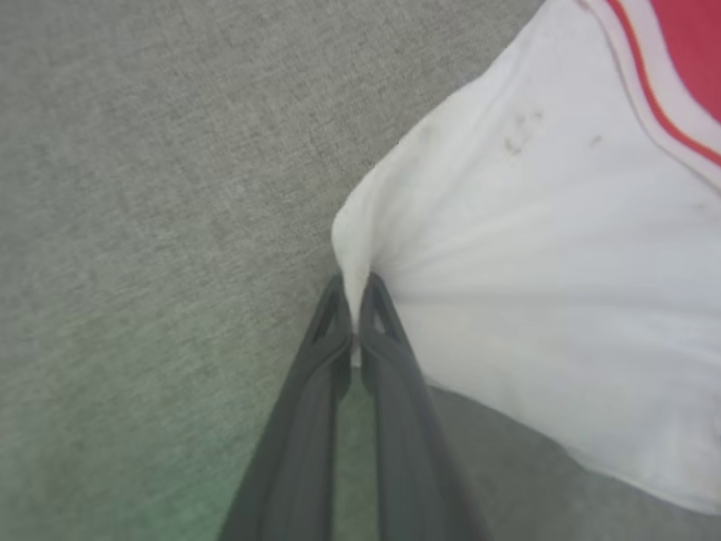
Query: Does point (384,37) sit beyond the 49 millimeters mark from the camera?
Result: Yes.
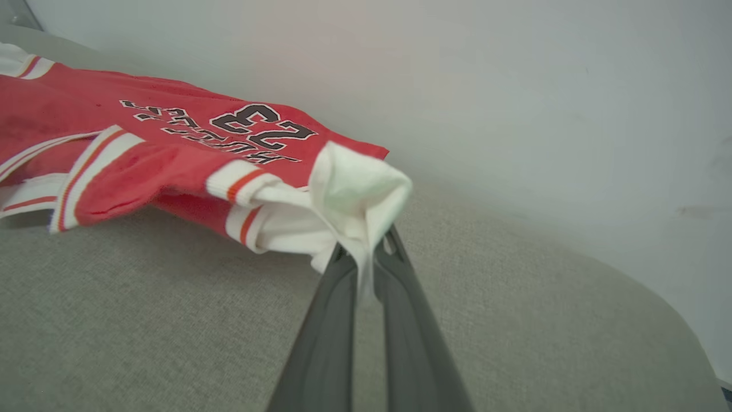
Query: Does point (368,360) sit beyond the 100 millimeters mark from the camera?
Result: Yes.
